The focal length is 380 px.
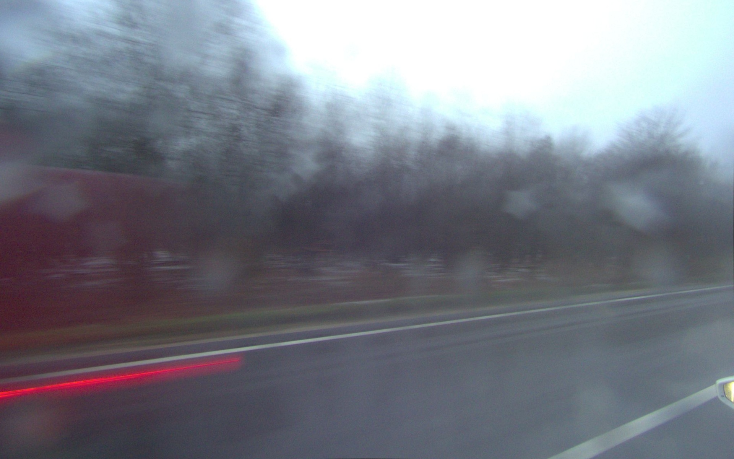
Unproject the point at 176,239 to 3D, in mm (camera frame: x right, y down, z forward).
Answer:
(-1021, 36, 1985)

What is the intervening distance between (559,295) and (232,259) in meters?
9.53

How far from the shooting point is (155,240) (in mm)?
1918

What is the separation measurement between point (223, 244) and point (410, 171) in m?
15.1

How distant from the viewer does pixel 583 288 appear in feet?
36.4

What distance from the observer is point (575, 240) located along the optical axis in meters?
18.4

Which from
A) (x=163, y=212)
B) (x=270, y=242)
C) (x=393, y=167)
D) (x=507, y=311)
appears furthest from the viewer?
(x=393, y=167)

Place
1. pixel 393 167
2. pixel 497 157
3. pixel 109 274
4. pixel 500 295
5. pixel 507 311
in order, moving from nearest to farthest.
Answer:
pixel 109 274
pixel 507 311
pixel 500 295
pixel 393 167
pixel 497 157

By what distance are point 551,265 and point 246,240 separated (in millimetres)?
19377

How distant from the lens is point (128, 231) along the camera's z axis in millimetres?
1877

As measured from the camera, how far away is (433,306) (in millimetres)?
8117

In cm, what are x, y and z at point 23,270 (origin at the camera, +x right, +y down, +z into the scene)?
(-150, 16, 163)

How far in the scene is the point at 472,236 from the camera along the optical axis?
2326cm

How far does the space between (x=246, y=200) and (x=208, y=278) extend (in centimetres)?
50

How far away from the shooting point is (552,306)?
7893 millimetres

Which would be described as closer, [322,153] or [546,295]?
[546,295]

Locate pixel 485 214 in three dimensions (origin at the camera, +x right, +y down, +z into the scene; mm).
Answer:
(5939, -882, 19369)

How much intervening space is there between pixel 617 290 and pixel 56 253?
12.2m

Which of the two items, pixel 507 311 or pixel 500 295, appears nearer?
pixel 507 311

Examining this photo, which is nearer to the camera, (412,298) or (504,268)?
(412,298)

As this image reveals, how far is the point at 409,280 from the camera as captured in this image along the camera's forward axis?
14022 mm

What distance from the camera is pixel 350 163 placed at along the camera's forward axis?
1556 centimetres

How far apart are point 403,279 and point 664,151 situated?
85.8 ft
